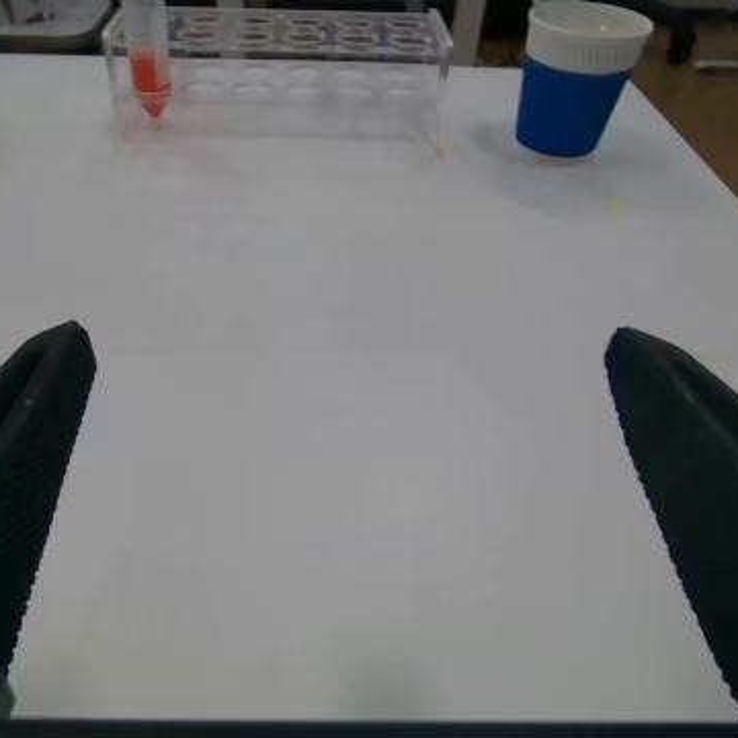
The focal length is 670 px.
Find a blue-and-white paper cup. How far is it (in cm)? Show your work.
Location: (585, 42)
Opposite edges: (524, 73), (624, 85)
Size in the image = sqrt((624 - 524)^2 + (85 - 73)^2) = 101 px
True size: about 6.5 cm
Distance = focal length * true size / size in the image = 670 * 6.5 / 101 = 43.1 cm
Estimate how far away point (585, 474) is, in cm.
28.4
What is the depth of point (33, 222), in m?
0.415
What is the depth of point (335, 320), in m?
0.353
